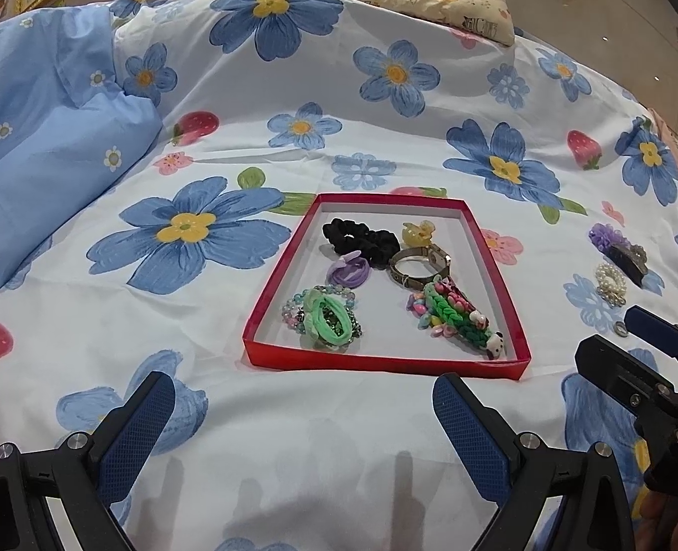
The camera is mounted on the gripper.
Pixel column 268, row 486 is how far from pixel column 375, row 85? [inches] Approximately 25.1 in.
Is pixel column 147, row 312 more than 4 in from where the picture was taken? Yep.
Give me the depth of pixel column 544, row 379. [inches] Approximately 7.1 in.
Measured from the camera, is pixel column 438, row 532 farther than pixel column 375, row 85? Nope.
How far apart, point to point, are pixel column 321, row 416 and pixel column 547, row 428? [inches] Approximately 5.8 in.
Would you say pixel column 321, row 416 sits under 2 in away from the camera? Nope.
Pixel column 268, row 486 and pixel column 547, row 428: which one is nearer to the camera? Pixel column 268, row 486.
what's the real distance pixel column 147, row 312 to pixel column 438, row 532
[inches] Approximately 11.0 in.
